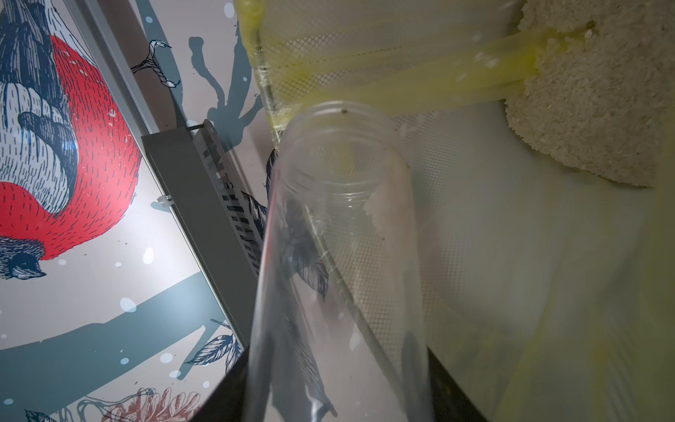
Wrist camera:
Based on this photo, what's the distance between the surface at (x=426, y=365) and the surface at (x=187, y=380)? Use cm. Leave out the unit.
49.6
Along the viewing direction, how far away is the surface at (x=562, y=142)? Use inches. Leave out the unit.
9.2
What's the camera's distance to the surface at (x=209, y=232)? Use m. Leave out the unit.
0.234
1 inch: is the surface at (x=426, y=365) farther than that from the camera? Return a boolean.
true
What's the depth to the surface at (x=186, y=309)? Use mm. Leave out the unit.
393
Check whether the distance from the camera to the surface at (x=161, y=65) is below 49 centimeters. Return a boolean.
true
